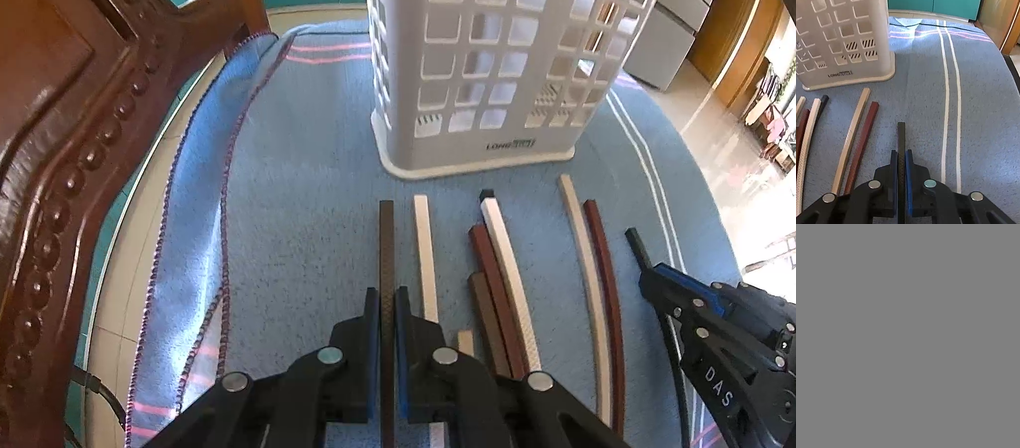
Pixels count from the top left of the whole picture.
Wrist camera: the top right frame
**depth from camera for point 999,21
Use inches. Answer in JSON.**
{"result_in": 28.0}

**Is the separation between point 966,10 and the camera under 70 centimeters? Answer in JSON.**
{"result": false}

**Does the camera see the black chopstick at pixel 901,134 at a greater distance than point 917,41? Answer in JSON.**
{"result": false}

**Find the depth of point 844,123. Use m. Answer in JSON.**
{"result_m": 0.150}

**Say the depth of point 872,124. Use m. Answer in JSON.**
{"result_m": 0.147}

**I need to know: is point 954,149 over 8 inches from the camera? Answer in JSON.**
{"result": false}

